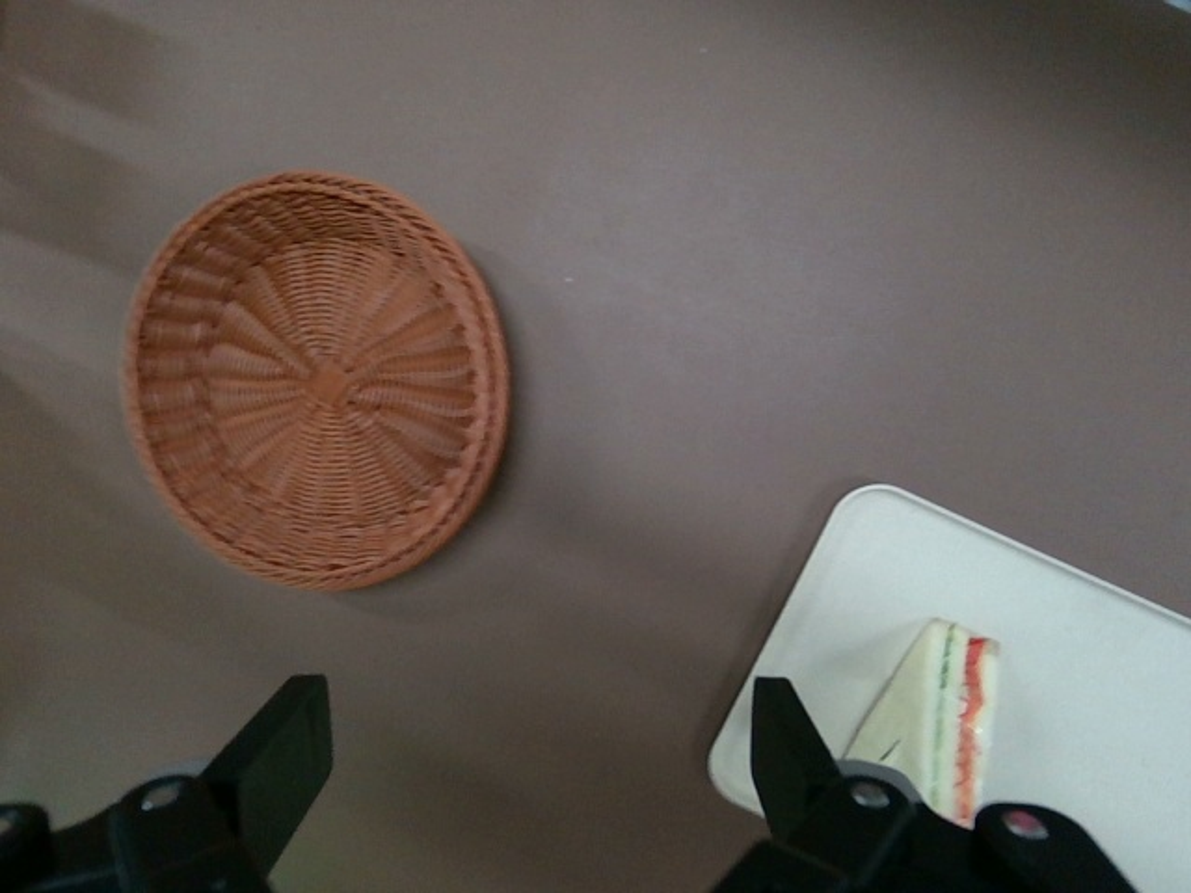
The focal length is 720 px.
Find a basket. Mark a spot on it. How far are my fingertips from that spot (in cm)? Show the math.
Where the fingertips would meet: at (547, 687), depth ≈ 16.3 cm
Basket: at (317, 363), depth ≈ 54.4 cm
Forward = object depth − fingertip depth = 54.4 − 16.3 = 38.1 cm
Right of the fingertips ≈ -20.2 cm
Down from the fingertips ≈ -12.2 cm
Distance = √(forward² + right² + down²) = √(38.1² + (-20.2)² + (-12.2)²) = 44.8 cm
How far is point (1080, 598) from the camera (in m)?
0.50
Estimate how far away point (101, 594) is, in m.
0.61
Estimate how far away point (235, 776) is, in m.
0.11
